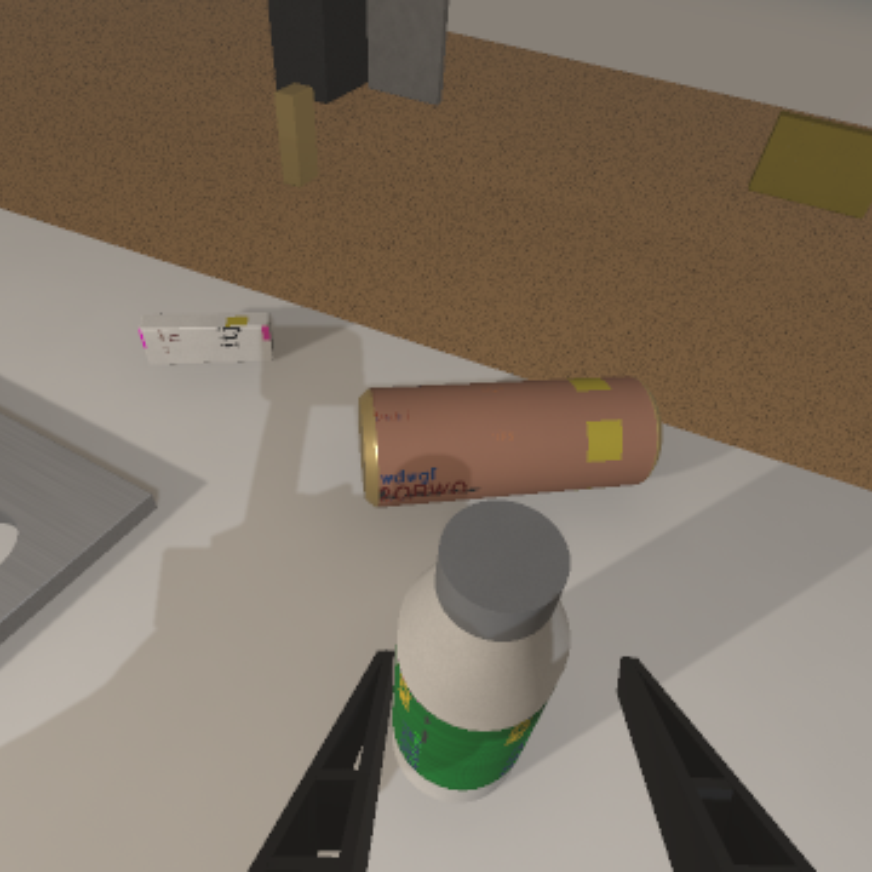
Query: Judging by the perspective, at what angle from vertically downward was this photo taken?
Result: Approximately 44 deg.
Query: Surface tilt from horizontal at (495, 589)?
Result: Approximately 0 deg.
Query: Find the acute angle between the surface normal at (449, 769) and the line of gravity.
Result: Approximately 90 deg.
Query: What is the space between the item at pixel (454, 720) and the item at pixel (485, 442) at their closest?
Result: Approximately 6.5 cm.
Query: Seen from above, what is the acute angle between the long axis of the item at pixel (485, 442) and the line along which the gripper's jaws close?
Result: Approximately 12 deg.
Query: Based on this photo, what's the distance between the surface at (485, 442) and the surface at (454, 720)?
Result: Approximately 12.5 cm.
